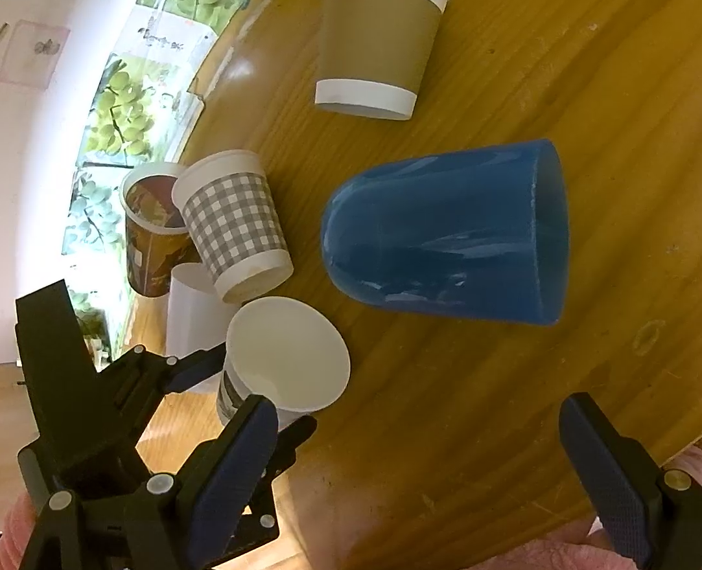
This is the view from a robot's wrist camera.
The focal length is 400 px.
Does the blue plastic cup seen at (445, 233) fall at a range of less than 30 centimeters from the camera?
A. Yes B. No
A.
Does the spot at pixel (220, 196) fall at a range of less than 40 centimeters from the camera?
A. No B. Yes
B.
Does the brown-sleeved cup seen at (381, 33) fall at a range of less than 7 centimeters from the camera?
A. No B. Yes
A.
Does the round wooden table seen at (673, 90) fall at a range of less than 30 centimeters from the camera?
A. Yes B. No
A.
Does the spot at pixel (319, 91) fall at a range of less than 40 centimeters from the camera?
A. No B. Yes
B.
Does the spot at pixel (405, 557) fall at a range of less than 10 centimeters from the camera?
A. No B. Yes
A.
